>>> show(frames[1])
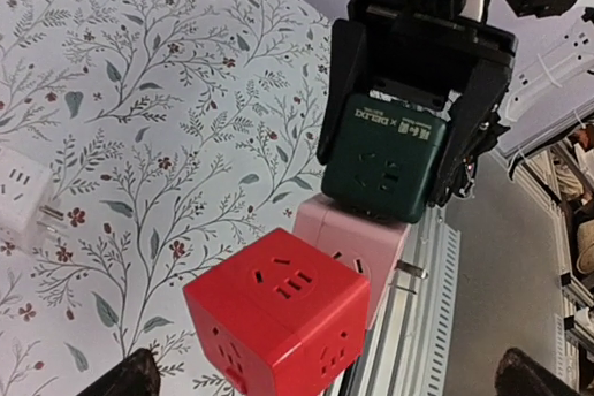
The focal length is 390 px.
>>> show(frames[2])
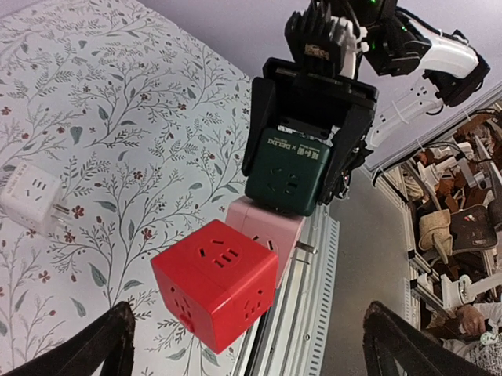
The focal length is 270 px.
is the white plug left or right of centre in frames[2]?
left
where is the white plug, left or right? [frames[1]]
left
